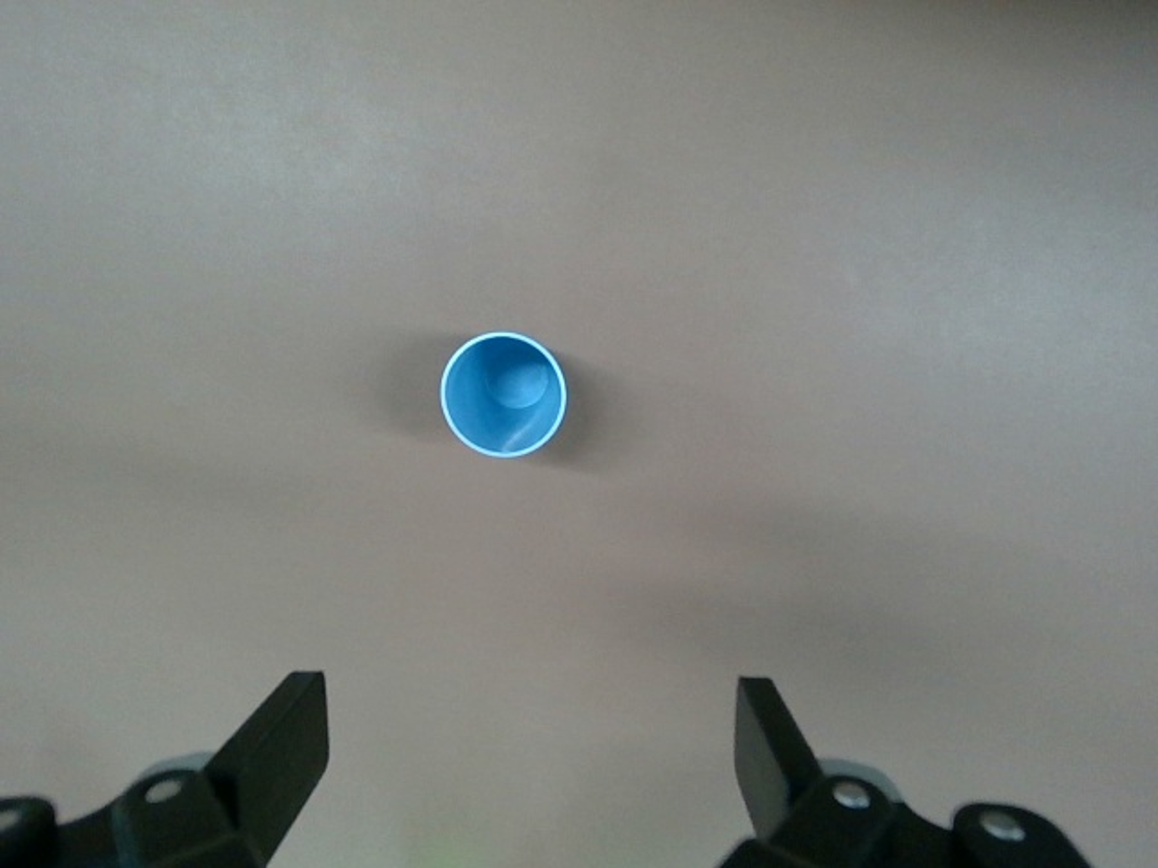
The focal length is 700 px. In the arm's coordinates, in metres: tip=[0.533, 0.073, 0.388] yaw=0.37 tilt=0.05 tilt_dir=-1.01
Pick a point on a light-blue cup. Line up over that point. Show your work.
Light-blue cup: at (503, 387)
Going straight down, the gripper lands at: (559, 428)
Gap right in the image ≈ -0.043 m
Gap up in the image ≈ 0.034 m
Image right, in the arm's axes = (cos(yaw), sin(yaw)) = (cos(0.37), sin(0.37)) = (0.932, 0.362)
Image up, in the arm's axes = (-sin(yaw), cos(yaw)) = (-0.362, 0.932)
Move = gap right · image right + gap up · image up = -0.043 · (0.932, 0.362) + 0.034 · (-0.362, 0.932) = (-0.052, 0.016) m
Goal = tip + move = (0.533, 0.073) + (-0.052, 0.016) = (0.481, 0.089) m
Length of the move = √((-0.052)² + 0.016²) = 0.054 m
Lined up already (within 0.02 m)? 0.054 ≥ 0.02, so no
